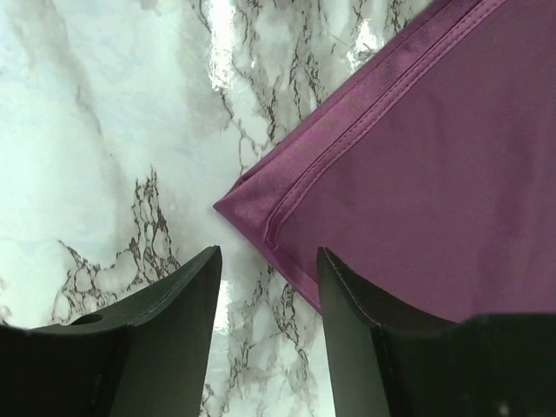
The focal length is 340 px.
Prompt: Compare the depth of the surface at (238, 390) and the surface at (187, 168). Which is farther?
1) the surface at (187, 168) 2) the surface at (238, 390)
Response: 2) the surface at (238, 390)

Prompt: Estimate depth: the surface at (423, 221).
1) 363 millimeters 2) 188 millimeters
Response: 2) 188 millimeters

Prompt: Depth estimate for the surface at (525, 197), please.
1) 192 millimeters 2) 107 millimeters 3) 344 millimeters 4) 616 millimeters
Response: 1) 192 millimeters

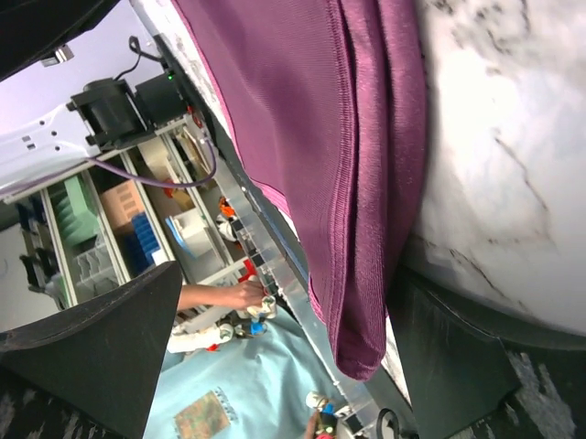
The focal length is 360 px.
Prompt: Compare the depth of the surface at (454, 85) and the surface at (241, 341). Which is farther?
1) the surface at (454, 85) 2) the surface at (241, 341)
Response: 2) the surface at (241, 341)

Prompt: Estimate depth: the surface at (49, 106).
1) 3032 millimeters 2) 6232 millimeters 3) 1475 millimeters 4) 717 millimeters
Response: 4) 717 millimeters

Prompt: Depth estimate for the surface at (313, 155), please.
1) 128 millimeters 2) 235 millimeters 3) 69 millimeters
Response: 1) 128 millimeters

